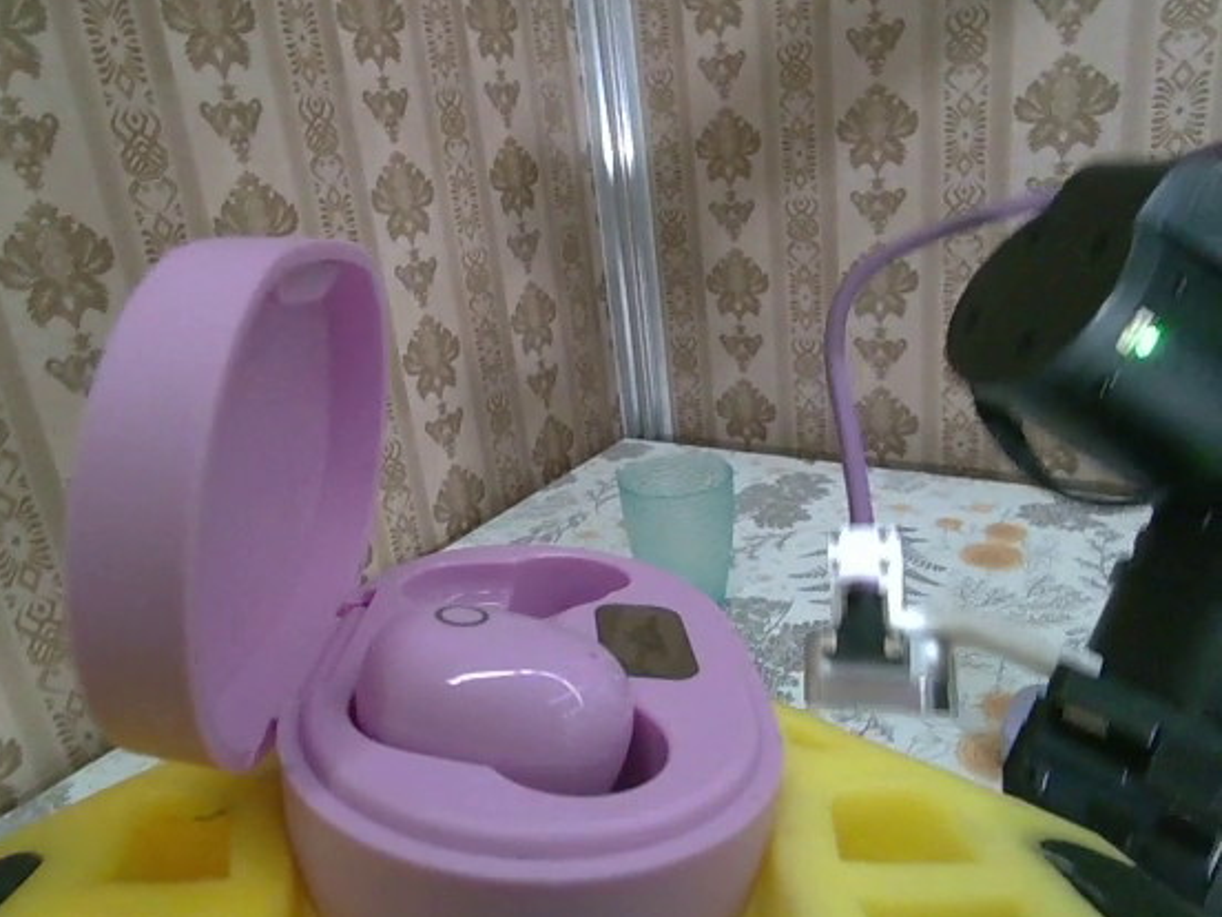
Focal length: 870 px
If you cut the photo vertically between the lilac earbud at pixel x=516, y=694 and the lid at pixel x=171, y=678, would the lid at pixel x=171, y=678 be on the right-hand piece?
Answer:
no
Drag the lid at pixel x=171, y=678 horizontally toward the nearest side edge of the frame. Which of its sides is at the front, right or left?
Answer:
left
